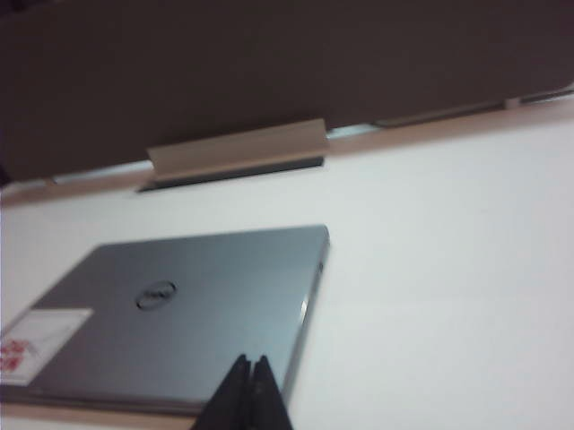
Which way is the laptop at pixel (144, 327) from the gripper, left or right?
Easy: left.
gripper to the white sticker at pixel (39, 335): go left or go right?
Left.
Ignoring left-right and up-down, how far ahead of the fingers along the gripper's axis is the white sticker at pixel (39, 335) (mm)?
Something like 213 millimetres.
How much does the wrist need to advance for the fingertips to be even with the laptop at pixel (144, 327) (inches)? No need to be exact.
Estimated 8 inches.
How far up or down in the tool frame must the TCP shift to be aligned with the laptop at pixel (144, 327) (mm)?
The up/down move of the end effector in its own frame that lines it up with the laptop at pixel (144, 327) is 201 millimetres down.
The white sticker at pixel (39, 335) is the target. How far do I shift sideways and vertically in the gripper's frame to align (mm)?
It's 244 millimetres to the left and 230 millimetres down in the gripper's frame.
